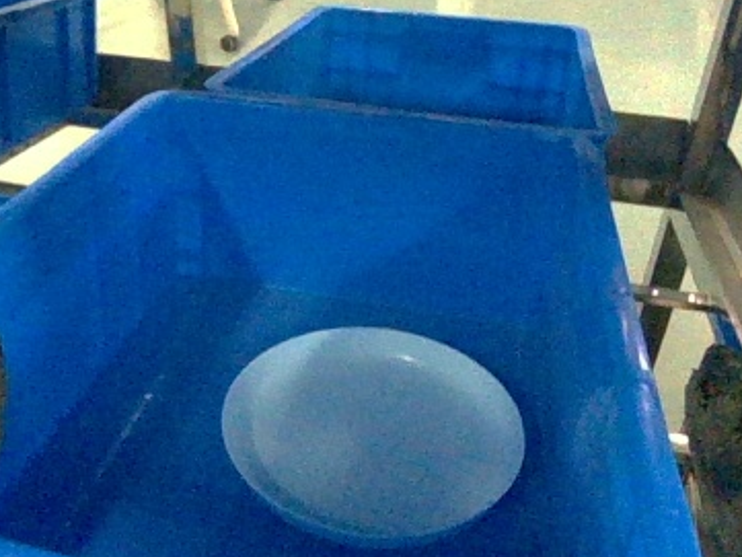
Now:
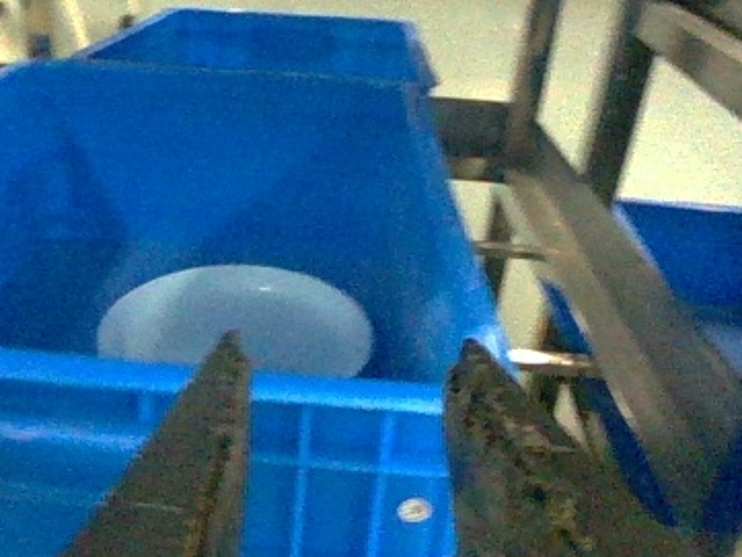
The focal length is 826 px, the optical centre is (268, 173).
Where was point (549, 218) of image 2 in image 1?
[732, 262]
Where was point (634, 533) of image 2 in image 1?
on the gripper
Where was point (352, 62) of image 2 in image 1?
[512, 70]
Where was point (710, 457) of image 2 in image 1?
out of view
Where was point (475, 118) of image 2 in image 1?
[651, 136]
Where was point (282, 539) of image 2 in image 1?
out of view
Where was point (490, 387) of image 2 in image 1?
on the gripper
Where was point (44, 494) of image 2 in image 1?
out of view
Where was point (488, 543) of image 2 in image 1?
on the gripper
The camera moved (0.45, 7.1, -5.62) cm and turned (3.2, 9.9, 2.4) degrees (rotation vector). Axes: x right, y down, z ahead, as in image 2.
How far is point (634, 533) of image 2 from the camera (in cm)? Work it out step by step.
Same point in image 1: it moves with the camera, so can't triangulate
Depth by eye ≈ 6.8 cm
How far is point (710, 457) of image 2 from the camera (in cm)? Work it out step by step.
Same point in image 1: out of view, so can't triangulate
Depth by eye ≈ 50.2 cm
